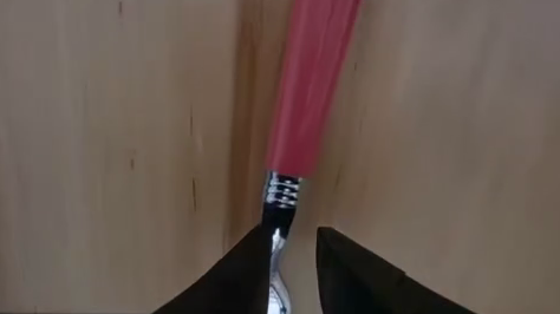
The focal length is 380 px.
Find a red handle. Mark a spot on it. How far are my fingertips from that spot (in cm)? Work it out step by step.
Where the fingertips would meet: pixel (298, 248), depth ≈ 11.0 cm
Red handle: pixel (295, 138), depth ≈ 9.8 cm
Forward = object depth - fingertip depth = 9.8 - 11.0 = -1.2 cm
Right of the fingertips ≈ -0.2 cm
Down from the fingertips ≈ -3.0 cm
Total distance = sqrt(forward^2 + right^2 + down^2) = sqrt((-1.2)^2 + (-0.2)^2 + (-3.0)^2) = 3.2 cm
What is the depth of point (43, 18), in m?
0.092
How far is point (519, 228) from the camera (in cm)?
11.9
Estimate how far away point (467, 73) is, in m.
0.103
